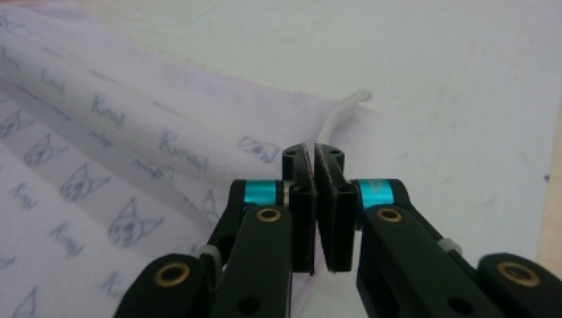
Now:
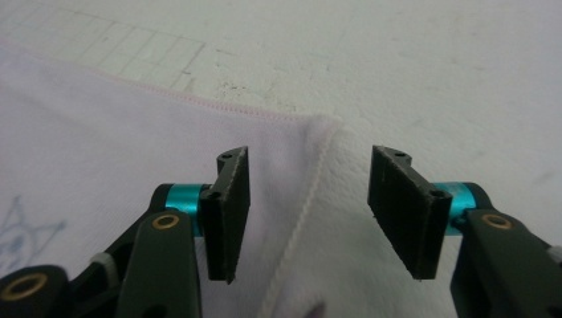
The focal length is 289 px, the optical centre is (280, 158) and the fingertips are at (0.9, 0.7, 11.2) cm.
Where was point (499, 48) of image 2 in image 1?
[469, 113]
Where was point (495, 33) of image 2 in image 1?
[468, 103]
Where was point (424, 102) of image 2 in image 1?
[411, 143]
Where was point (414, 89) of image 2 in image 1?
[405, 133]
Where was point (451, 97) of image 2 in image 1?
[431, 141]
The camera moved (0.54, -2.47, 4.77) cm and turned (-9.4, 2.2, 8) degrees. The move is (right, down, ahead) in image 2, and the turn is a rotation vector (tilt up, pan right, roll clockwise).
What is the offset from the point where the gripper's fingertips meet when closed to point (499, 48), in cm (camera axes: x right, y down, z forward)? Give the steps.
In image 1: (469, 113)
Lens distortion: small
Corrected for the turn = (469, 113) rotated by (9.4, -2.2, -8) degrees = (450, 38)
Disparity in x = 450 - 499 = -49 px
Pixels from centre = 450 - 280 = 170 px
Depth = (focal length · move right - pixels from centre · move ahead) / disparity = (289 · 0.54 - 170 · 4.77) / (-49) = (156.06 - 810.9) / (-49) = -654.84 / (-49) = 13.4 cm
Right of the camera = (x - centre x) · depth / focal length = (499 - 280) · 13.4 / 289 = 10.2 cm
Down from the camera = (y - centre y) · depth / focal length = (48 - 158) · 13.4 / 289 = -5.1 cm
From the fingertips = (right, down, depth) - fingertips = (10.2, -5.1, 13.4) - (0.9, 0.7, 11.2) = (9.3, -5.8, 2.2) cm
Is that point where the fingertips would close? no
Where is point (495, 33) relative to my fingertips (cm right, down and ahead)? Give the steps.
In image 1: (468, 103)
Lens distortion: small
Corrected for the turn = (468, 103) rotated by (9.4, -2.2, -8) degrees = (449, 28)
Disparity in x = 449 - 495 = -46 px
Pixels from centre = 449 - 280 = 169 px
Depth = (focal length · move right - pixels from centre · move ahead) / disparity = (289 · 0.54 - 169 · 4.77) / (-46) = (156.06 - 806.13) / (-46) = -650.07 / (-46) = 14.1 cm
Right of the camera = (x - centre x) · depth / focal length = (495 - 280) · 14.1 / 289 = 10.5 cm
Down from the camera = (y - centre y) · depth / focal length = (33 - 158) · 14.1 / 289 = -6.1 cm
From the fingertips = (right, down, depth) - fingertips = (10.5, -6.1, 14.1) - (0.9, 0.7, 11.2) = (9.6, -6.8, 2.9) cm
Is that point where the fingertips would close? no
